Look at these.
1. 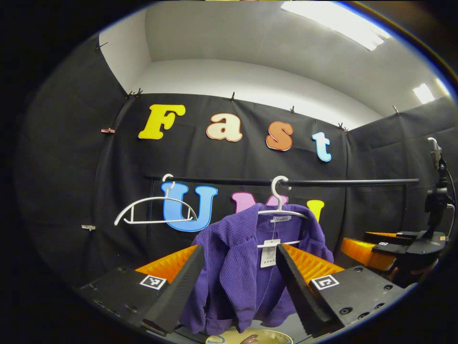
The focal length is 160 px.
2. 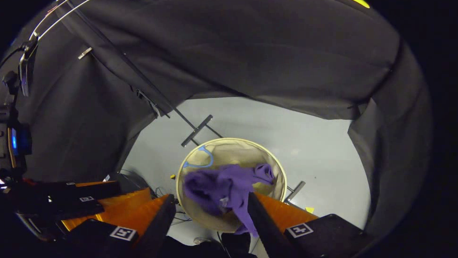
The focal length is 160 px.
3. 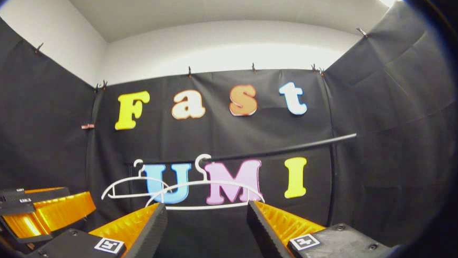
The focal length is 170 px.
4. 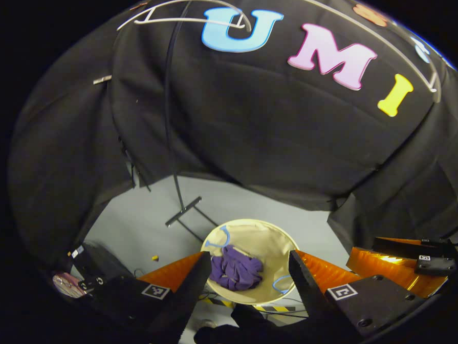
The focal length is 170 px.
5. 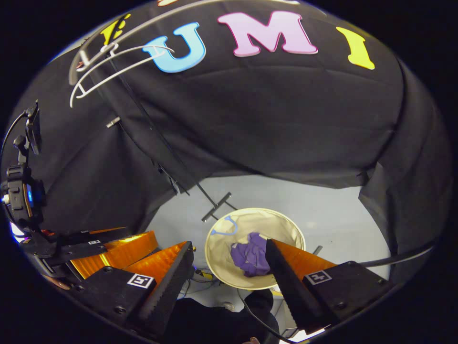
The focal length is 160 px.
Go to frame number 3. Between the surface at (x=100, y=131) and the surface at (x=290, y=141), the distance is 134.5 cm.
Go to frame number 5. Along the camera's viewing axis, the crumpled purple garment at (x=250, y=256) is 64.8 cm out.
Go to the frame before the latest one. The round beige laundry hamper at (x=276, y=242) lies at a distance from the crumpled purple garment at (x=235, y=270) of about 23.8 cm.
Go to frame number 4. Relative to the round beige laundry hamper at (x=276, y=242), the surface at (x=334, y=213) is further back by 44.1 cm.
